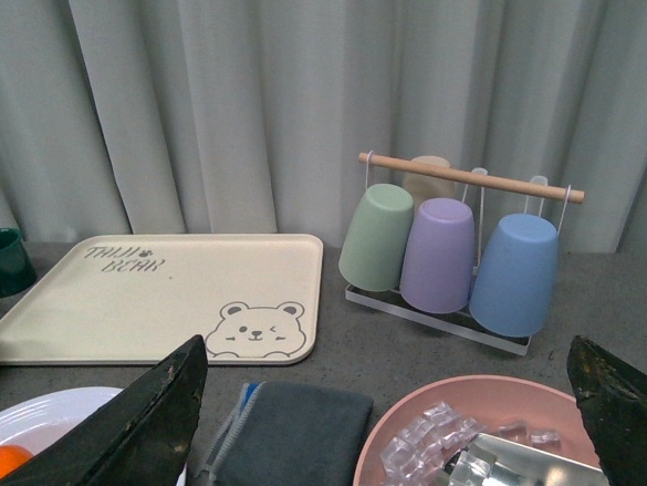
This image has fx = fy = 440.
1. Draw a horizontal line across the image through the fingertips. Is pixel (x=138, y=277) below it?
No.
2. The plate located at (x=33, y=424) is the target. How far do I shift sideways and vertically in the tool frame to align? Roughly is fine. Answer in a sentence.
Move the gripper 29 cm to the left and 27 cm down.
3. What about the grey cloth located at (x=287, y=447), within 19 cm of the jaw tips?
No.
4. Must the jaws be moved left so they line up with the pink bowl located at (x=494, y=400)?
No.
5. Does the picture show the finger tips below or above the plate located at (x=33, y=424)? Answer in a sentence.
The finger tips appear above the plate located at (x=33, y=424) in the picture.
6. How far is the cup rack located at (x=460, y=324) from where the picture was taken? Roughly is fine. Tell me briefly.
Roughly 51 cm from the viewpoint.
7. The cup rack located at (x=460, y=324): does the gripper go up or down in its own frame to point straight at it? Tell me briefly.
You'd move down.
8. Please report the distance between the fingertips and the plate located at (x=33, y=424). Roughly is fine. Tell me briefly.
45 cm, roughly.
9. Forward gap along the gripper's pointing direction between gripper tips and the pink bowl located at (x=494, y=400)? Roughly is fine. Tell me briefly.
The pink bowl located at (x=494, y=400): 16 cm.
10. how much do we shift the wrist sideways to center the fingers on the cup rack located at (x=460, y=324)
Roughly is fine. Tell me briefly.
13 cm to the right, approximately.
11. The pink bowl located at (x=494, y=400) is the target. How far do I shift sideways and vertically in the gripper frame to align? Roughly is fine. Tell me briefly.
Shift 11 cm to the right and 20 cm down.
